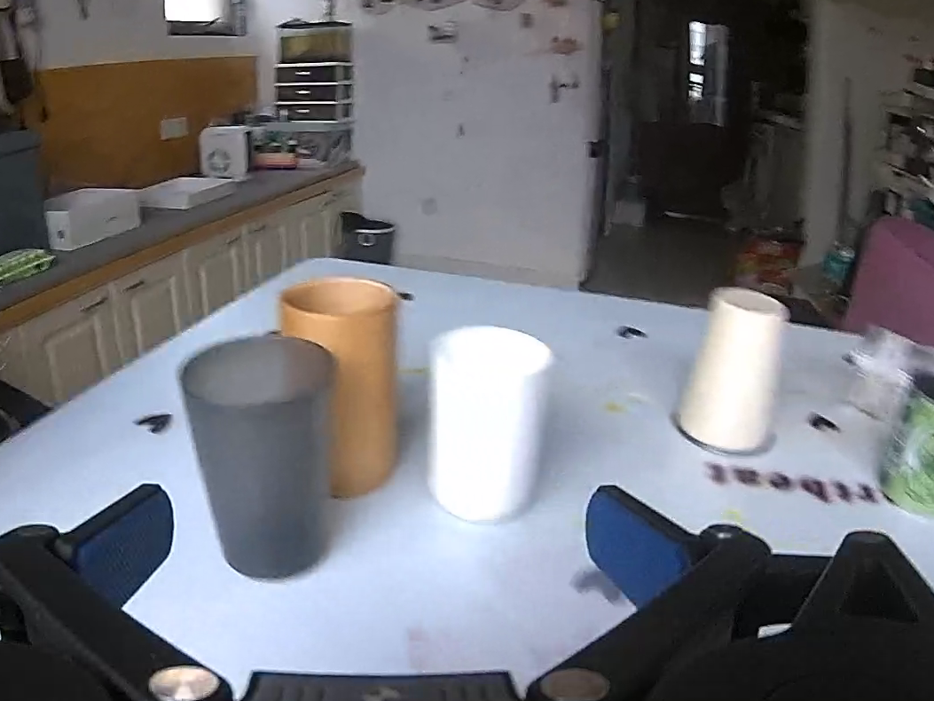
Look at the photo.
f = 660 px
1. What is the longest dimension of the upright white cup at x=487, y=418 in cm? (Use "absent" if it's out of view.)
11.1 cm
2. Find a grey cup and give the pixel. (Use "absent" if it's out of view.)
x=261, y=453
